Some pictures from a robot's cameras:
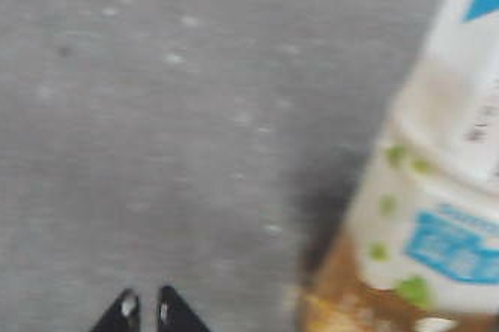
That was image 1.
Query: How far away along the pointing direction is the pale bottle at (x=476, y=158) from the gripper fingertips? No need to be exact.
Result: About 79 millimeters along the axis.
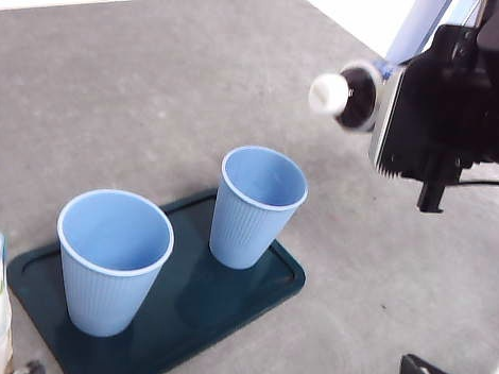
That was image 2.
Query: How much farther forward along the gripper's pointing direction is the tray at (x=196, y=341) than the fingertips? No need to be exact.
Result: Something like 279 millimeters.
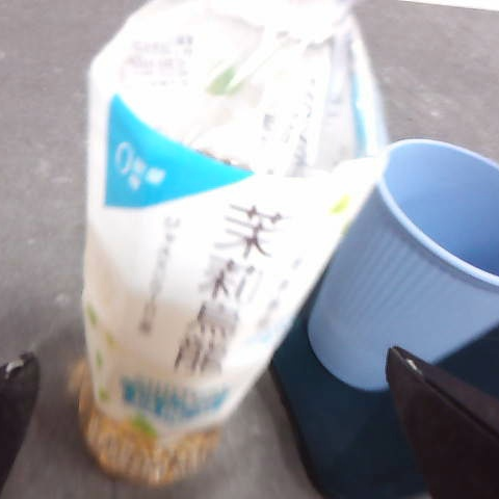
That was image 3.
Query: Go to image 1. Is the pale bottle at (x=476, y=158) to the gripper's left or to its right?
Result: Right.
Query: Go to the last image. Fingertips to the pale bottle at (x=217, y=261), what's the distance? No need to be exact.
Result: Distance is 40 millimeters.
